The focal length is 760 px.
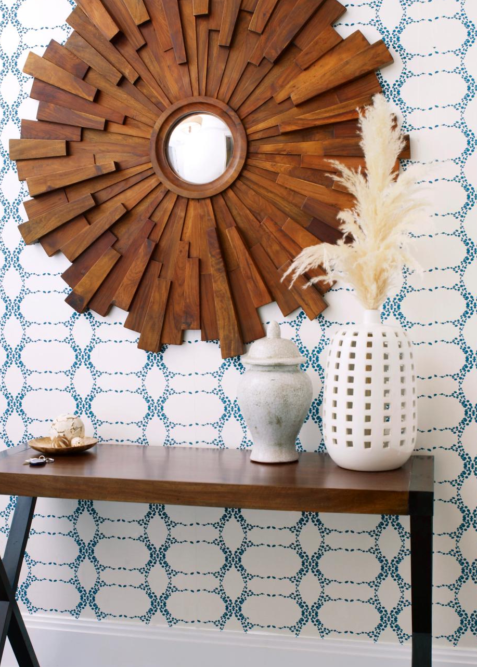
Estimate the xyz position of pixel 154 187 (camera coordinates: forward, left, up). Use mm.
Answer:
(2294, 252, 437)

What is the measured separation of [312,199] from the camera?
7.13 ft

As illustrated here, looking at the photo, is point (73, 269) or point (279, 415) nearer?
point (279, 415)

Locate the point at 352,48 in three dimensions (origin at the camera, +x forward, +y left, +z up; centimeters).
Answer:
(214, -32, 79)

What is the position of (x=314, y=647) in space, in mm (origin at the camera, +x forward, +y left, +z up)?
(2215, -227, -939)

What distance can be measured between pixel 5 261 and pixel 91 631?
1.23 meters

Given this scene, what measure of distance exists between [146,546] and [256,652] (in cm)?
47

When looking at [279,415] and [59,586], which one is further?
[59,586]

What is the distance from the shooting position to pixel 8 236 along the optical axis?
2.46 metres

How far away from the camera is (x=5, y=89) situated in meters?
2.45

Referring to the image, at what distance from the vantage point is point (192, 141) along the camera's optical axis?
7.41 ft

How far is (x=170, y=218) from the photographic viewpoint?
229 centimetres

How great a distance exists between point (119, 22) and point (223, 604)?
178cm

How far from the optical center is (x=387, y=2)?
7.05 ft

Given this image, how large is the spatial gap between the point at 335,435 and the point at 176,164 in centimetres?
94

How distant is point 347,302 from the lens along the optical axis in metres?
2.20

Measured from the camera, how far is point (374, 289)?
200 cm

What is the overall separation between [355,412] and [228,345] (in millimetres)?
493

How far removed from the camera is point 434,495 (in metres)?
2.03

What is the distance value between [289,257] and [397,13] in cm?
73

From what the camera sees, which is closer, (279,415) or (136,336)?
(279,415)
